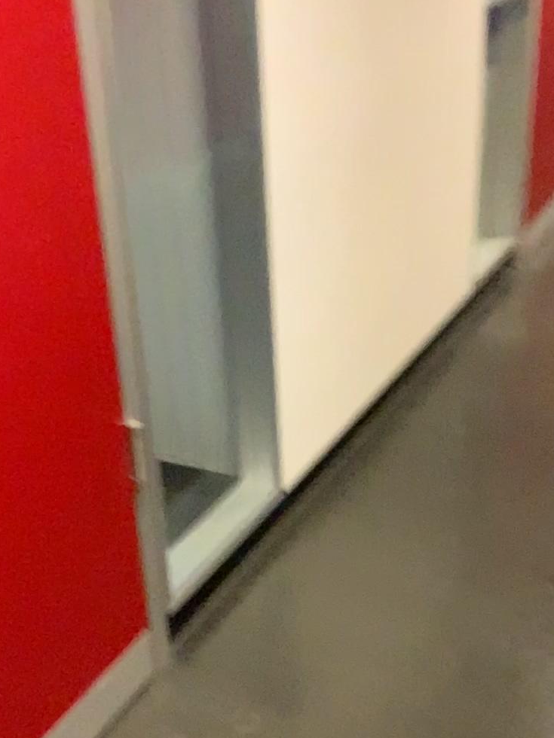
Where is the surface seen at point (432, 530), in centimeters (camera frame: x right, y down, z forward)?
(32, 34, 249)

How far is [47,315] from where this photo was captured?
1665mm

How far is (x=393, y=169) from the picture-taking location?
2764 mm

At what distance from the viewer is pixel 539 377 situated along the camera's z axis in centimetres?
315

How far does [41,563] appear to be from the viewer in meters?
1.73

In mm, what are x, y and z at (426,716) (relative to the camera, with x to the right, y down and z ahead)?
(248, 576, 1954)

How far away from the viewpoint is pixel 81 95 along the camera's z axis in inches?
65.8

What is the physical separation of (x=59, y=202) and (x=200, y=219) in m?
0.74

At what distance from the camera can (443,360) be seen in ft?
10.8

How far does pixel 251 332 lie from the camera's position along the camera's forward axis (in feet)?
7.87

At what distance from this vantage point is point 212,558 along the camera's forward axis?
2281 millimetres

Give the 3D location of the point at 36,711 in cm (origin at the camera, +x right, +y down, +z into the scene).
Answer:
(-36, 51, 176)

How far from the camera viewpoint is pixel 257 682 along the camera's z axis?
81.0 inches
